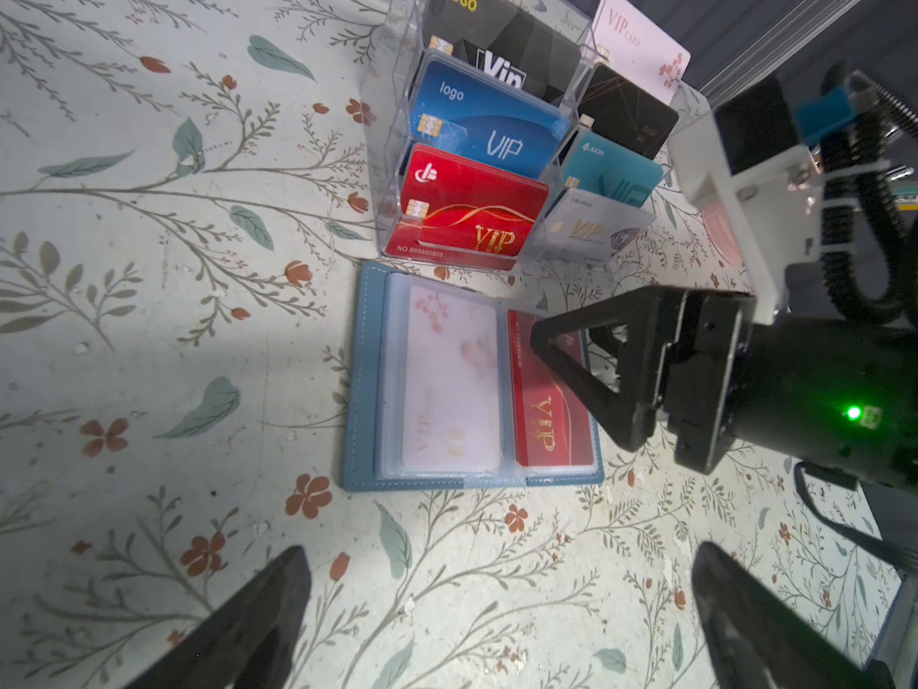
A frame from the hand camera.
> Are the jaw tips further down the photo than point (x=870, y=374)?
Yes.
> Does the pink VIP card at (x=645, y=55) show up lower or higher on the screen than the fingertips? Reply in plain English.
The pink VIP card at (x=645, y=55) is higher in the picture.
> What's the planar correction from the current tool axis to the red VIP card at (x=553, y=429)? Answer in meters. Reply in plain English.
Aligning the claw with the red VIP card at (x=553, y=429) in gripper coordinates takes 0.034 m to the right and 0.053 m down.
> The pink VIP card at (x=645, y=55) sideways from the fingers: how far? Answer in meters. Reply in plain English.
The arm's lateral step to align the jaws with the pink VIP card at (x=645, y=55) is 0.096 m to the right.
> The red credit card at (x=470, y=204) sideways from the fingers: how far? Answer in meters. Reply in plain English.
The arm's lateral step to align the jaws with the red credit card at (x=470, y=204) is 0.013 m to the left.
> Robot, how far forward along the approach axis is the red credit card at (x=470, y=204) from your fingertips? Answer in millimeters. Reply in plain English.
The forward offset of the red credit card at (x=470, y=204) from the gripper's fingertips along the tool axis is 160 mm.
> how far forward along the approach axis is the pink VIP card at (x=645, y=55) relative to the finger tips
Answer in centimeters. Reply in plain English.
Depth-wise, along the approach, the pink VIP card at (x=645, y=55) lies in front of the fingers by 23.3 cm.
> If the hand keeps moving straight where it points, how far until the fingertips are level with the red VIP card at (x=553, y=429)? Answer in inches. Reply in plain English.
The axial distance from the jaws to the red VIP card at (x=553, y=429) is 4.6 in.
